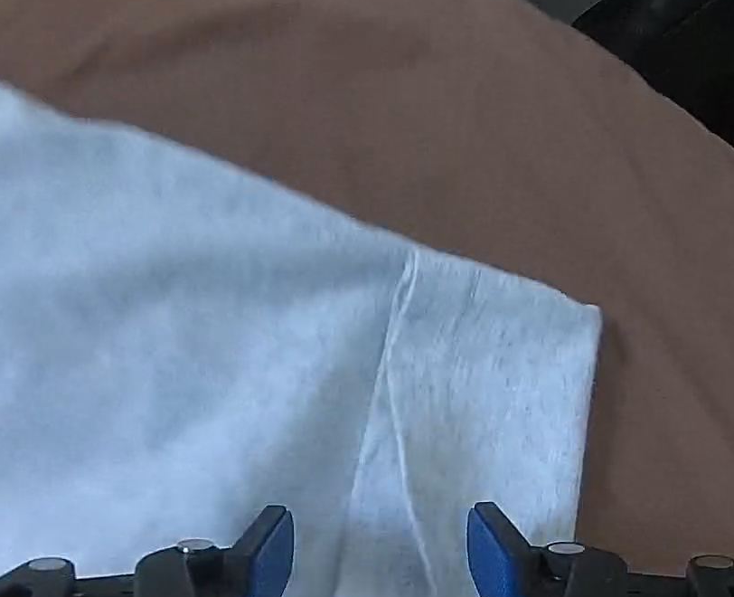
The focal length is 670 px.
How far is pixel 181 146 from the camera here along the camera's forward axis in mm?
215

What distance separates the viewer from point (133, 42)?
24.6cm

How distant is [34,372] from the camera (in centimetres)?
16.8

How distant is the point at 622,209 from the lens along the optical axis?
0.949ft

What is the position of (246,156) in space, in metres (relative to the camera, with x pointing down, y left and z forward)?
(-0.051, 0.042, 0.234)

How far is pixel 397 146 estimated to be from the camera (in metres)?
0.260

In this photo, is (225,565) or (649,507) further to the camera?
(649,507)

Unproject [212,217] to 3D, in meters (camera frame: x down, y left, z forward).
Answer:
(-0.025, 0.047, 0.204)

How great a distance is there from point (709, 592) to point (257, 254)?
15.7cm

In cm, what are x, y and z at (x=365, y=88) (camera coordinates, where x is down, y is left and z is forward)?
(-8.7, 0.1, 27.1)

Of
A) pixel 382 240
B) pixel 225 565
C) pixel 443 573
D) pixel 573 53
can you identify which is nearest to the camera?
pixel 225 565

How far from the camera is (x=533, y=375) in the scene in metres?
0.206

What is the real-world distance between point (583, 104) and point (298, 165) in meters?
0.160

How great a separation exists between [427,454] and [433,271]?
0.195 feet

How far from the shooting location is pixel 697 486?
23.5 centimetres

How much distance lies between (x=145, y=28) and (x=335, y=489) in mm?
198

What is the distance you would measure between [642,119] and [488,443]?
22.6 centimetres

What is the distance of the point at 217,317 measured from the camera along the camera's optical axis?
19.1cm

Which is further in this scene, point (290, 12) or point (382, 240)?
point (290, 12)

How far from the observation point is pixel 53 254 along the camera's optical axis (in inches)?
7.23

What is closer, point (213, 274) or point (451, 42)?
point (213, 274)

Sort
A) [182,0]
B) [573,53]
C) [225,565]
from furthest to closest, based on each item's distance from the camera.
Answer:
[573,53], [182,0], [225,565]

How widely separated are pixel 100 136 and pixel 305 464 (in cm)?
12.5
